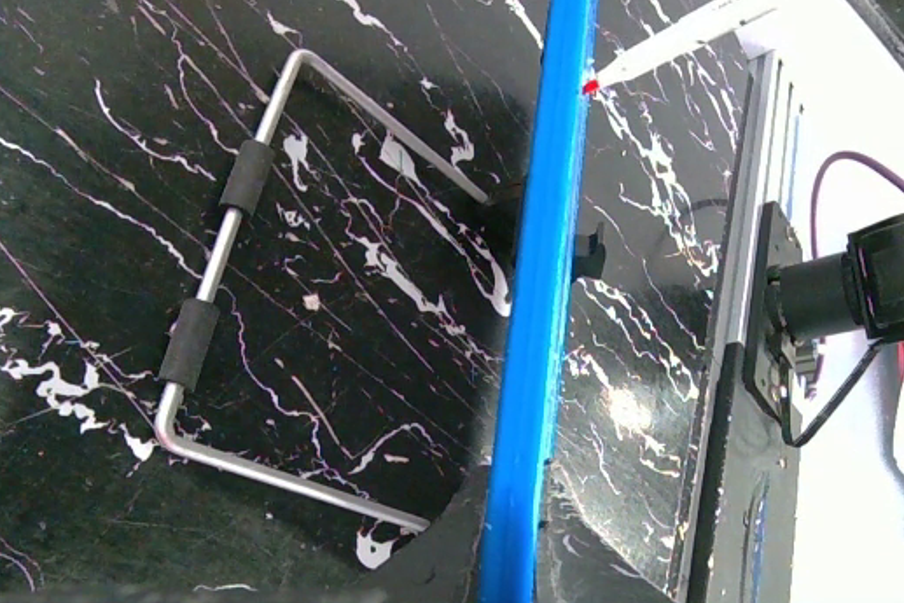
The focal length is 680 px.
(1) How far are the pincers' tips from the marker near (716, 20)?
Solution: Around 16.4 cm.
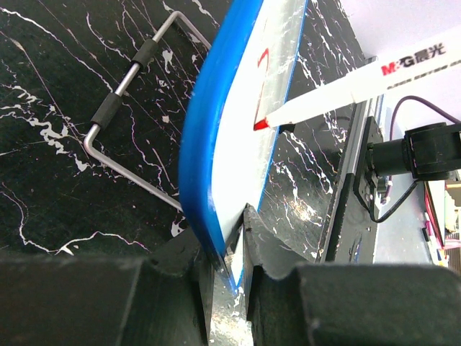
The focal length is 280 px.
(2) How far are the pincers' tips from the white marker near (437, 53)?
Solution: Around 10.7 cm.
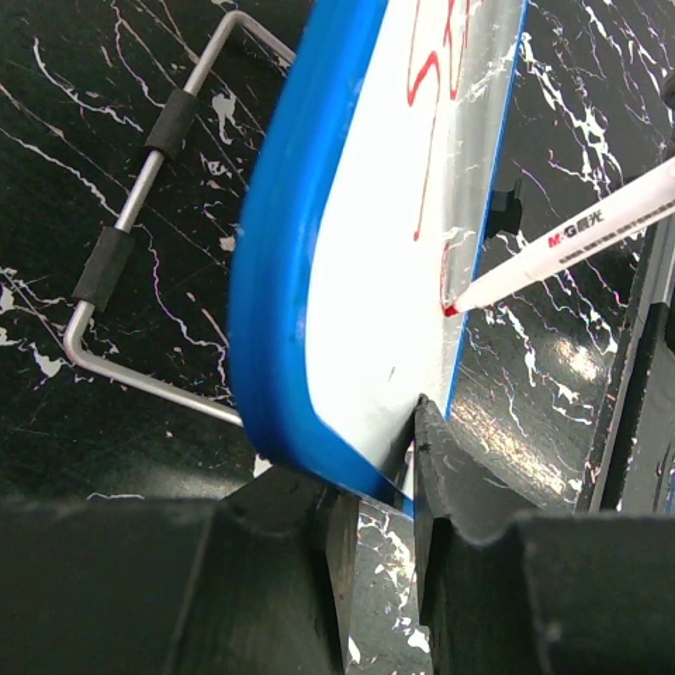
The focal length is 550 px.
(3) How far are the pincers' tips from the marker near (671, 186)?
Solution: Around 8.8 cm.
